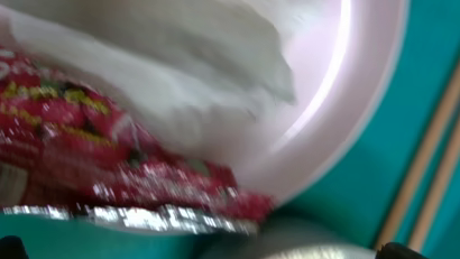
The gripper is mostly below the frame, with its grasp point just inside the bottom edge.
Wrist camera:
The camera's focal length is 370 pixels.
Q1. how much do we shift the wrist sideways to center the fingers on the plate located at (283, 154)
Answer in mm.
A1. Something like 38 mm right.

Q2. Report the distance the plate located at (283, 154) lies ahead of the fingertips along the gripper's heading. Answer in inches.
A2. 3.1 in or so.

